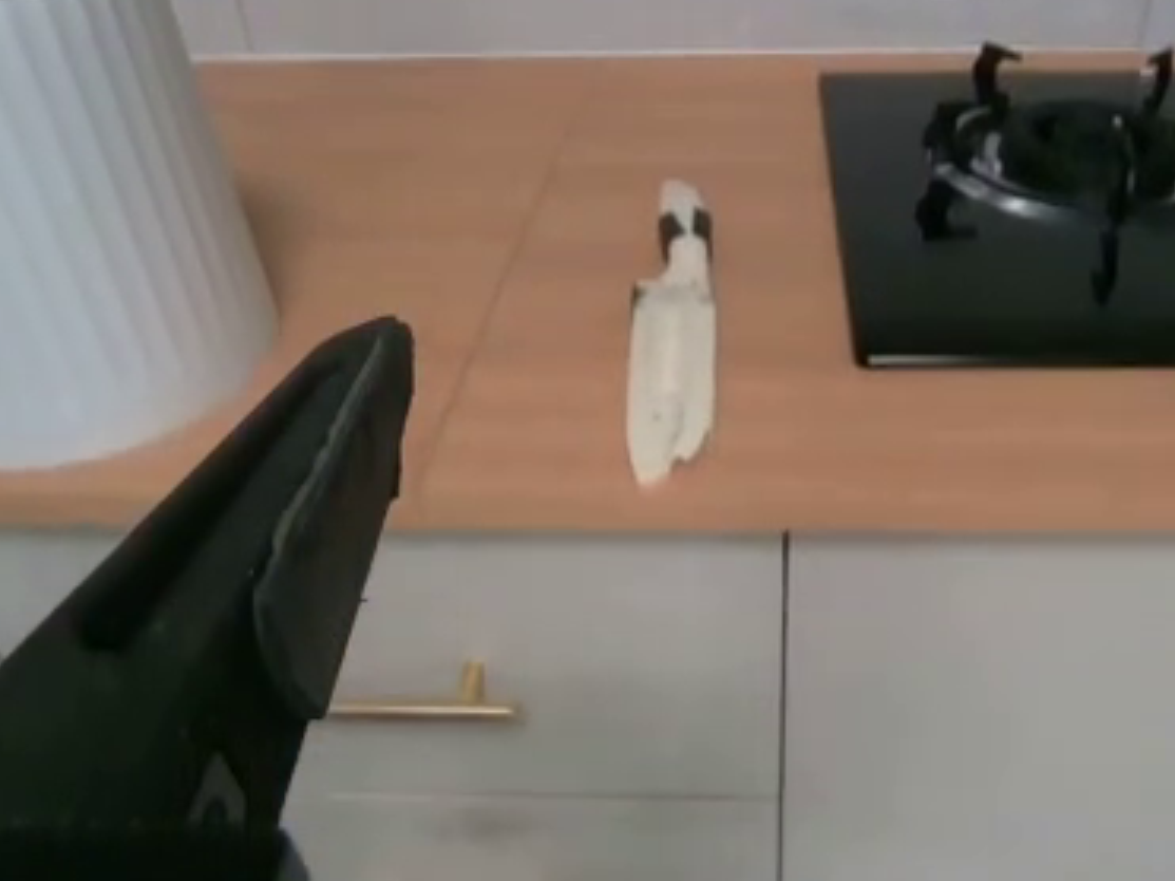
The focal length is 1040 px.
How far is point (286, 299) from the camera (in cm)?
57.2
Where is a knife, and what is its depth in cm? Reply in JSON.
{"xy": [669, 372], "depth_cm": 49.1}
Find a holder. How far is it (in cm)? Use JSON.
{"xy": [7, 179], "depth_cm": 38.1}
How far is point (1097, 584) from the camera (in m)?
0.475
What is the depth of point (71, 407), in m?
0.434
